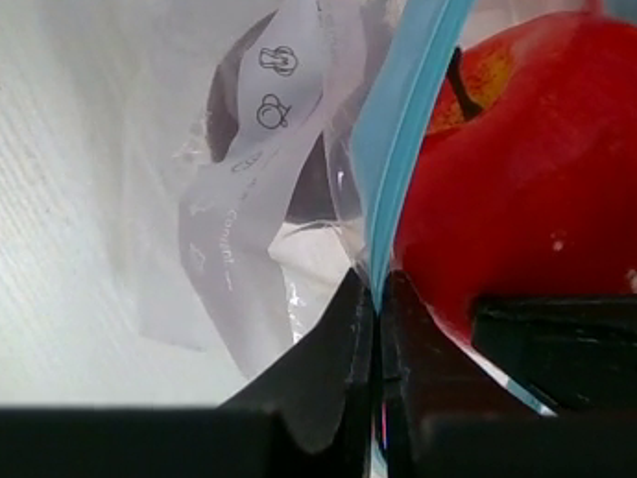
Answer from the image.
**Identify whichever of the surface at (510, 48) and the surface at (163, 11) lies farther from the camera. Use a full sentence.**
Of the surface at (510, 48) and the surface at (163, 11), the more distant from the viewpoint is the surface at (163, 11).

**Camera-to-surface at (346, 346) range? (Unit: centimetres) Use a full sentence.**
The image puts the surface at (346, 346) at a depth of 10.0 cm.

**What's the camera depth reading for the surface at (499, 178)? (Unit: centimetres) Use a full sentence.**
Measured from the camera, the surface at (499, 178) is 13.2 cm away.

